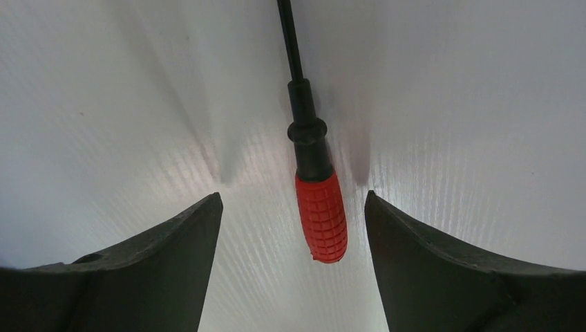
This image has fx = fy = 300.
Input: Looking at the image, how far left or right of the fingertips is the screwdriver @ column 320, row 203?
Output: 0.5 in right.
